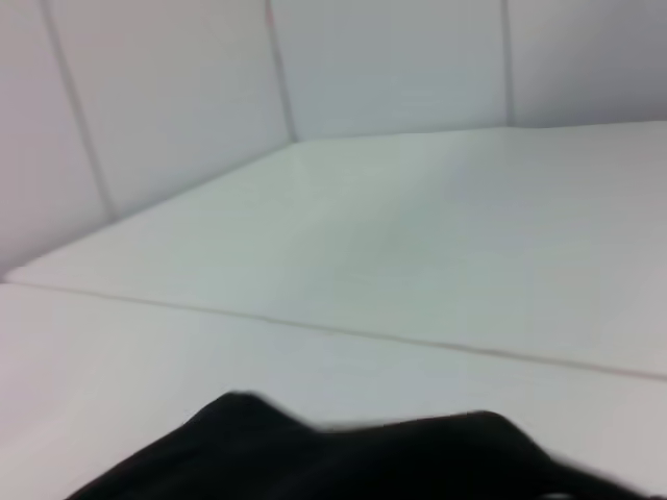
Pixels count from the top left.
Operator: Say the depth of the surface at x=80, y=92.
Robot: 84.1 cm
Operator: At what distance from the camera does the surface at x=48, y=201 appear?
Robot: 82.2 cm
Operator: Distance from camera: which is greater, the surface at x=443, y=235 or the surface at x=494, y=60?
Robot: the surface at x=494, y=60
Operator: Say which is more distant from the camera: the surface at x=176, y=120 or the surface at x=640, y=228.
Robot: the surface at x=176, y=120
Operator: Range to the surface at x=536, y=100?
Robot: 93.2 cm
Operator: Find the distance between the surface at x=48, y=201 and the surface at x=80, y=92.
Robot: 15.1 cm
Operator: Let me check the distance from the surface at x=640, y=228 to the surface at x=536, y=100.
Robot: 45.7 cm
